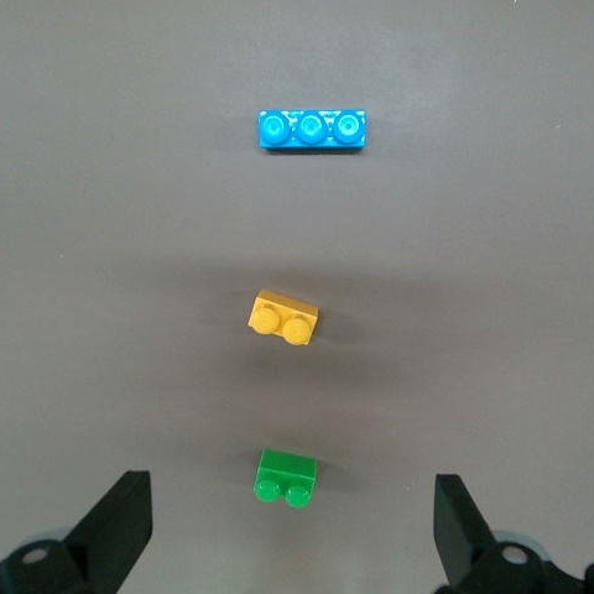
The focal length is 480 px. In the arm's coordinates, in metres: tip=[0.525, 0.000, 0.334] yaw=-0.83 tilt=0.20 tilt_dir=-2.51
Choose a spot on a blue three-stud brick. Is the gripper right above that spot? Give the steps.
Blue three-stud brick: at (301, 129)
Going straight down, the gripper lands at: (321, 269)
Gap right in the image ≈ -0.014 m
Gap up in the image ≈ 0.133 m
Image right, in the arm's axes = (cos(yaw), sin(yaw)) = (cos(-0.83), sin(-0.83)) = (0.675, -0.738)
Image up, in the arm's axes = (-sin(yaw), cos(yaw)) = (0.738, 0.675)
Move = gap right * image right + gap up * image up = -0.014 * (0.675, -0.738) + 0.133 * (0.738, 0.675) = (0.089, 0.100) m
Target = tip + move = (0.525, 0.000) + (0.089, 0.100) = (0.614, 0.100) m
Length of the move = sqrt(0.089^2 + 0.100^2) = 0.134 m
Lined up (within 0.02 m)? 0.134 >= 0.02, so no
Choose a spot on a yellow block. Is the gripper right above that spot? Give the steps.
Yellow block: at (290, 318)
Going straight down, the gripper lands at: (321, 269)
Gap right in the image ≈ -0.030 m
Gap up in the image ≈ -0.037 m
Image right, in the arm's axes = (cos(yaw), sin(yaw)) = (cos(-0.83), sin(-0.83)) = (0.675, -0.738)
Image up, in the arm's axes = (-sin(yaw), cos(yaw)) = (0.738, 0.675)
Move = gap right * image right + gap up * image up = -0.030 * (0.675, -0.738) + (-0.037) * (0.738, 0.675) = (-0.048, -0.003) m
Target = tip + move = (0.525, 0.000) + (-0.048, -0.003) = (0.477, -0.003) m
Length of the move = sqrt((-0.048)^2 + (-0.003)^2) = 0.048 m
Lined up (within 0.02 m)? 0.048 >= 0.02, so no
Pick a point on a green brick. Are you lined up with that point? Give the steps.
Green brick: at (287, 475)
Going straight down, the gripper lands at: (321, 269)
Gap right in the image ≈ -0.040 m
Gap up in the image ≈ -0.216 m
Image right, in the arm's axes = (cos(yaw), sin(yaw)) = (cos(-0.83), sin(-0.83)) = (0.675, -0.738)
Image up, in the arm's axes = (-sin(yaw), cos(yaw)) = (0.738, 0.675)
Move = gap right * image right + gap up * image up = -0.040 * (0.675, -0.738) + (-0.216) * (0.738, 0.675) = (-0.186, -0.116) m
Target = tip + move = (0.525, 0.000) + (-0.186, -0.116) = (0.339, -0.116) m
Length of the move = sqrt((-0.186)^2 + (-0.116)^2) = 0.219 m
Lined up (within 0.02 m)? 0.219 >= 0.02, so no
